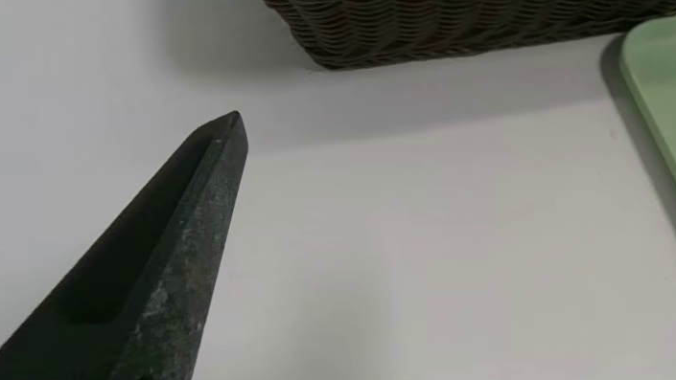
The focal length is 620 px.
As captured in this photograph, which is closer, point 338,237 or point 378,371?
point 378,371

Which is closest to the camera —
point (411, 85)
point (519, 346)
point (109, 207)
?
point (519, 346)

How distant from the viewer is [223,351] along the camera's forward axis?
269 mm

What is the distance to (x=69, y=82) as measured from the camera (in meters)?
0.358

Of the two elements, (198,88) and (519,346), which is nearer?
(519,346)

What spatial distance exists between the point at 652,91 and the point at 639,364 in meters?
0.149

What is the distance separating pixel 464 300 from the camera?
0.267 metres

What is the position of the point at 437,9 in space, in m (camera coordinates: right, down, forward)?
(0.048, -0.087, 0.290)

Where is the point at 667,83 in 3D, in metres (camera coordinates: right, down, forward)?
(0.180, -0.058, 0.314)

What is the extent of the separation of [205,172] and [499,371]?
187 mm

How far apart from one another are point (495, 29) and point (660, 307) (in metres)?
0.161

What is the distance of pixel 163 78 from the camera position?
354 mm

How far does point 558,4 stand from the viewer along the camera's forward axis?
300 mm

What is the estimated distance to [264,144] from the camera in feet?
1.058

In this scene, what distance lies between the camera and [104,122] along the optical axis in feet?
1.118

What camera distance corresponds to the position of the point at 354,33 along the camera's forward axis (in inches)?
11.97

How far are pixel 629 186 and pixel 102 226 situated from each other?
253 mm

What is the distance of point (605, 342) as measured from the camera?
251 millimetres

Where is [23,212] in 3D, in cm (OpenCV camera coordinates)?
(-14.7, 1.0, 31.6)

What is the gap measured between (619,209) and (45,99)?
305 mm

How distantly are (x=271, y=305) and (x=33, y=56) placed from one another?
0.214 metres

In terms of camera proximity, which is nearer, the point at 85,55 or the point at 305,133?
the point at 305,133

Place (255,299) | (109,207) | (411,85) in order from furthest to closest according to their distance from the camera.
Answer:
(411,85)
(109,207)
(255,299)
